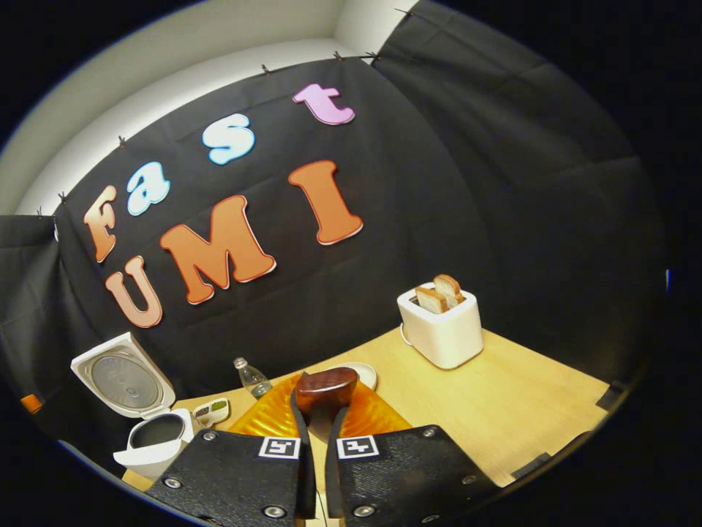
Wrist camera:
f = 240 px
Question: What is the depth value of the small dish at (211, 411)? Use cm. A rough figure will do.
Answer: about 51 cm

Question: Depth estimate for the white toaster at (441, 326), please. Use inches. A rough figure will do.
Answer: about 16 in

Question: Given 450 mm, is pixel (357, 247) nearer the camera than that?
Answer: nope

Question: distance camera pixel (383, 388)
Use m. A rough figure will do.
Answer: about 0.47 m

